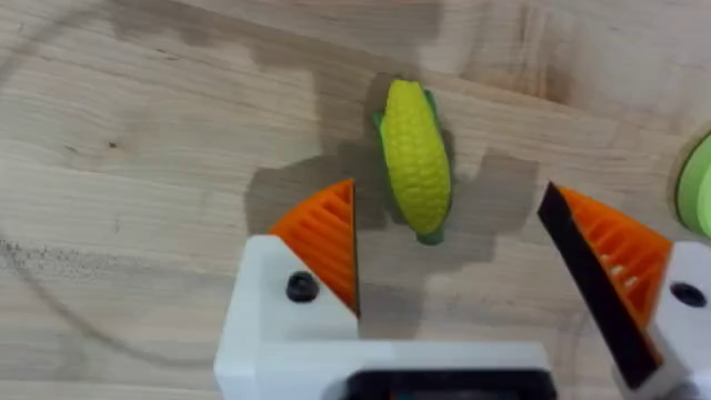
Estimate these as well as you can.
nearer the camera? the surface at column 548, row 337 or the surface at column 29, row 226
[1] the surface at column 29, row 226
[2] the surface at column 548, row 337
[1] the surface at column 29, row 226
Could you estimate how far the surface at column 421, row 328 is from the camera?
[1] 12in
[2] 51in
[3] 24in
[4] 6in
[1] 12in
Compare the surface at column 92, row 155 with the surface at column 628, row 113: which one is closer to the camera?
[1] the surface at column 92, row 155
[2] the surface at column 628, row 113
[1] the surface at column 92, row 155
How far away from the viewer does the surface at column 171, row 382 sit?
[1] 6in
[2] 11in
[2] 11in
